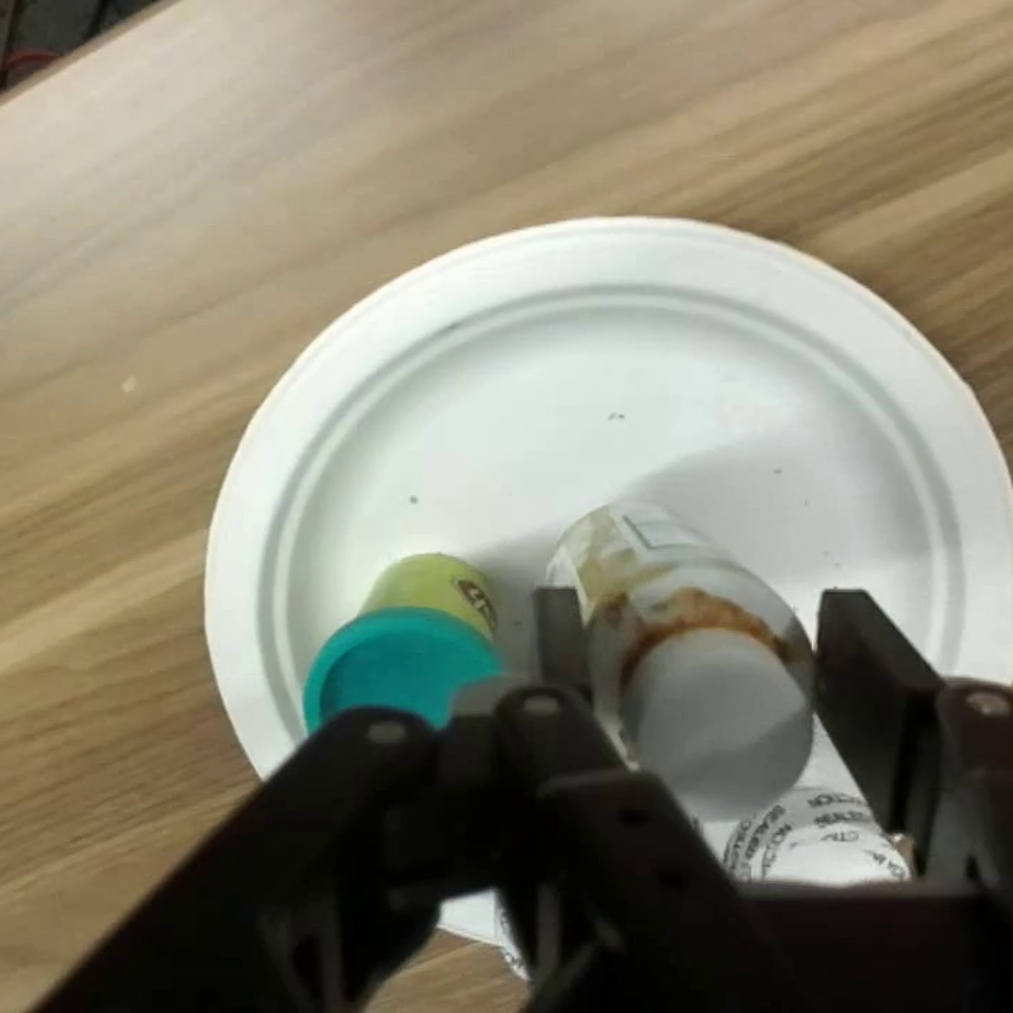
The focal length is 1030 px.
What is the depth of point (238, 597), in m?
0.278
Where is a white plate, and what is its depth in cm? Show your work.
Pixel: (602, 360)
Edges: (212, 524), (988, 426)
Size in pixels = √((988 − 212)² + (524 − 426)²) = 782 px
True size ≈ 20.0 cm
Depth = focal length × true size / size in pixels = 1030 × 20.0 / 782 = 26.3 cm
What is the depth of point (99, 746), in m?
0.315
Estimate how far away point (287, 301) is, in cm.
26.8
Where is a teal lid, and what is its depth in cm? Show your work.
Pixel: (396, 663)
Edges: (311, 670), (500, 664)
Size in pixels = √((500 − 311)² + (670 − 664)²) = 189 px
True size ≈ 4.4 cm
Depth = focal length × true size / size in pixels = 1030 × 4.4 / 189 = 24.0 cm
